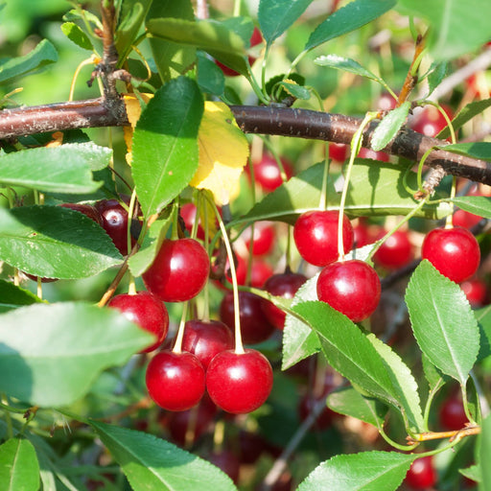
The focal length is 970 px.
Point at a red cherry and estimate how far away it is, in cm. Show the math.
Pixel: (239, 381)
Opposite edges: (207, 388), (271, 372)
Apparent size = sqrt((271 - 207)**2 + (388 - 372)**2) = 66 px
True size ~ 1.8 cm
Depth = focal length * true size / apparent size = 970 * 1.8 / 66 = 26.5 cm
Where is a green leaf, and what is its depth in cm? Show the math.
Pixel: (360, 197)
Opposite edges: (235, 220), (446, 202)
Apparent size = sqrt((446 - 235)**2 + (220 - 202)**2) = 212 px
True size ~ 6.8 cm
Depth = focal length * true size / apparent size = 970 * 6.8 / 212 = 31.1 cm
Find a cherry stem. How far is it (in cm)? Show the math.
Pixel: (233, 274)
Opposite edges: (212, 199), (243, 353)
Apparent size = sqrt((243 - 212)**2 + (353 - 199)**2) = 157 px
True size ~ 4.5 cm
Depth = focal length * true size / apparent size = 970 * 4.5 / 157 = 27.8 cm
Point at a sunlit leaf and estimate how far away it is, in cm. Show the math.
Pixel: (442, 321)
Opposite edges: (420, 264), (466, 380)
Apparent size = sqrt((466 - 420)**2 + (380 - 264)**2) = 125 px
True size ~ 3.6 cm
Depth = focal length * true size / apparent size = 970 * 3.6 / 125 = 27.9 cm
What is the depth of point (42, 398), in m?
0.214
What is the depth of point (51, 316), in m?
0.221
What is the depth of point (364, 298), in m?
0.268
